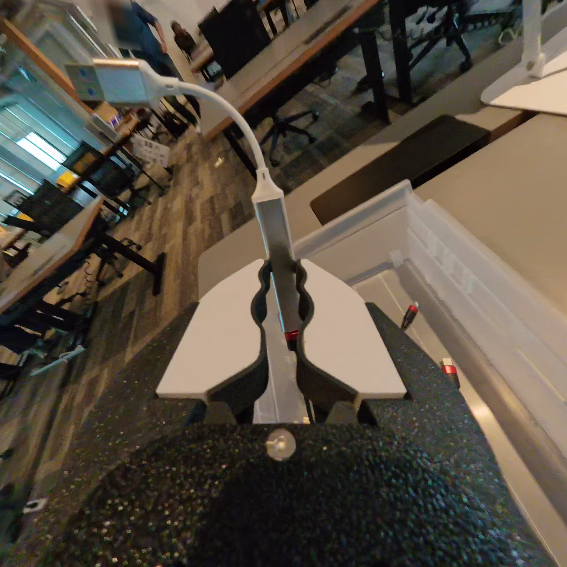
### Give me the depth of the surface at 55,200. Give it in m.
2.554

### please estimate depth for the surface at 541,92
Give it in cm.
31.0

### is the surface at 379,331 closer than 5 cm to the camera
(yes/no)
no

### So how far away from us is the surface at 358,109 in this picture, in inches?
79.5

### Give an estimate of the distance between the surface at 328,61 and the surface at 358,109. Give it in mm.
914

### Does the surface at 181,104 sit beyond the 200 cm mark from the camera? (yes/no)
yes

